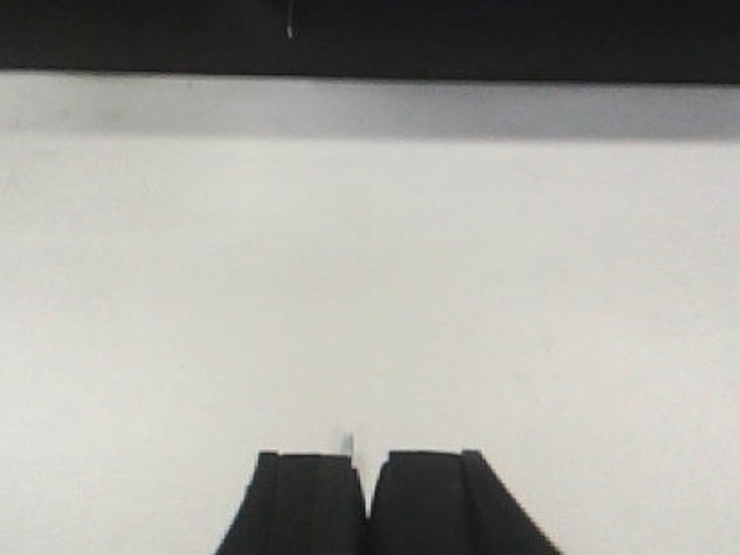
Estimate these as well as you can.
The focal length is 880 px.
camera range to point (391, 101) (cm) ... 61.5
point (119, 258) depth value (cm) ... 52.9
sensor-to-point (146, 464) distance (cm) ... 44.7
depth to point (122, 514) (cm) ... 43.1
point (119, 258) distance from point (92, 101) (cm) ... 14.8
